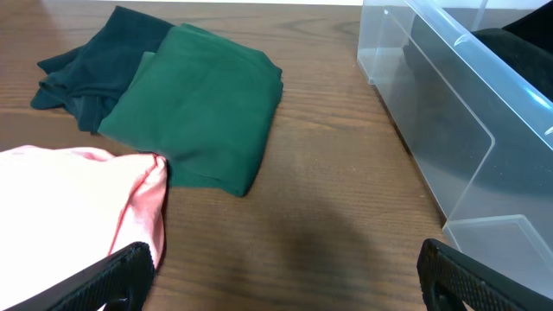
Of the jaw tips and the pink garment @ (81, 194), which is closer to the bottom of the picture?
The jaw tips are closer to the bottom edge than the pink garment @ (81, 194).
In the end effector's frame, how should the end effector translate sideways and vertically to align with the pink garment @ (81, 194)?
Go 14.2 cm left and 4.1 cm down.
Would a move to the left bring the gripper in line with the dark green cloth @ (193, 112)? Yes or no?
Yes.
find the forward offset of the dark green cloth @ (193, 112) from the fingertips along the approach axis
The dark green cloth @ (193, 112): 16.0 cm.
